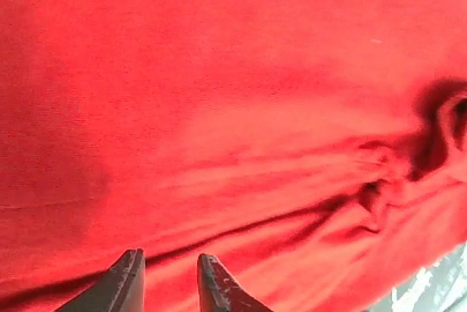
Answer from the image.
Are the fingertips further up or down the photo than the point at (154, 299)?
Up
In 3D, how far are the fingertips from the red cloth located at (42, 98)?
Roughly 0.065 meters
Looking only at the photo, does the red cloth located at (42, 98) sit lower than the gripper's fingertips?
No
